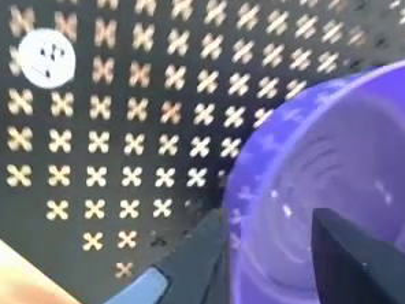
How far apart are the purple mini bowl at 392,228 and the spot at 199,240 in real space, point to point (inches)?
5.3

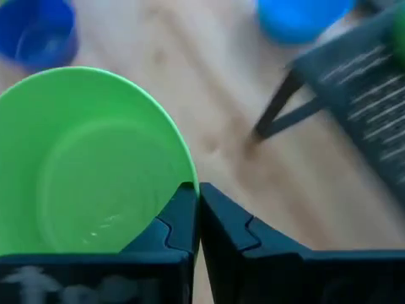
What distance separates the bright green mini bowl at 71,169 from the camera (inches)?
5.8

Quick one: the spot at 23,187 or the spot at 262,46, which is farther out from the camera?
spot at 262,46

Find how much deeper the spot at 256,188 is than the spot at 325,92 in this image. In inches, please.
5.2

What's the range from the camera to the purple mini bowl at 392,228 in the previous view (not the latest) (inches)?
7.5

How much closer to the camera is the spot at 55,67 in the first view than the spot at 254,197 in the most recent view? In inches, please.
7.3

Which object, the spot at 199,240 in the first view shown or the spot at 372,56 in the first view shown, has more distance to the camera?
spot at 372,56 in the first view shown

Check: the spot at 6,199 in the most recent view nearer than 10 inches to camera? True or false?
True.

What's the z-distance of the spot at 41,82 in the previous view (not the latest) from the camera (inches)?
5.3

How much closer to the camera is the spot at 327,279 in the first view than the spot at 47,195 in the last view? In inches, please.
2.2

